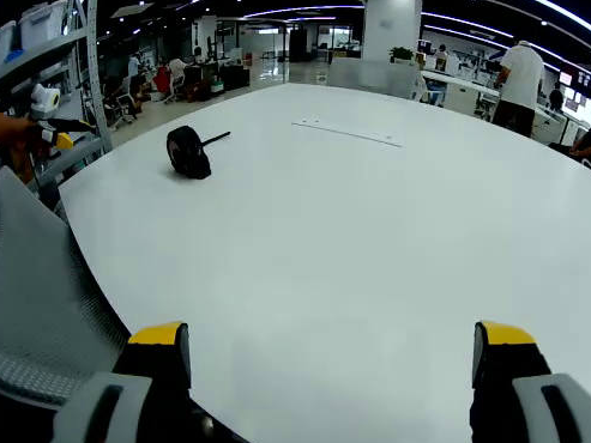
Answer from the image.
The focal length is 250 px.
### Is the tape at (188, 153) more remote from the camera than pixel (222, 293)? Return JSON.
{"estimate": true}

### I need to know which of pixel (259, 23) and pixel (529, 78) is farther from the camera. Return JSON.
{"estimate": "pixel (259, 23)"}

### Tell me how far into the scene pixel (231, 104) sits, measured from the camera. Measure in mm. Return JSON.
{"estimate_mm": 882}

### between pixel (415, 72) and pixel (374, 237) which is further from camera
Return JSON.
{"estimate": "pixel (415, 72)"}

